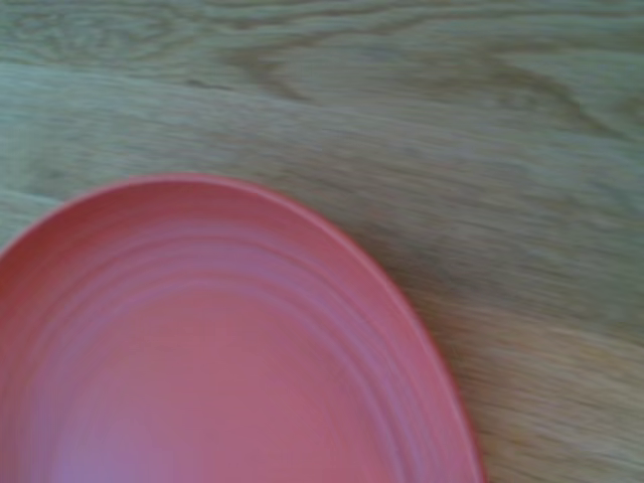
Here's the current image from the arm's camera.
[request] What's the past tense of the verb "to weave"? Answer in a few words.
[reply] Wove
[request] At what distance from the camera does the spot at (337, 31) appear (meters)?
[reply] From the lens, the spot at (337, 31) is about 0.219 m away.
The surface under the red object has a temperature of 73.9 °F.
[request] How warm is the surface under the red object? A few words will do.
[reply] 73.9 °F
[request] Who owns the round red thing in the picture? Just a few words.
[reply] Can't tell from the photo.
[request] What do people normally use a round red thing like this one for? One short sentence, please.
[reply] It is normally used for serving or eating food.
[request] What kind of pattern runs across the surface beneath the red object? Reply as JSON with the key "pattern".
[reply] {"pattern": "wood grain"}
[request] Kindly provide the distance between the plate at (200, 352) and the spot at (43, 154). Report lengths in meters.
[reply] The estimated distance from the spot at (43, 154) to the plate at (200, 352) is 0.122 m.
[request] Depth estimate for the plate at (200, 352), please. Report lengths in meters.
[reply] Measured from the camera, the plate at (200, 352) is 0.203 m away.
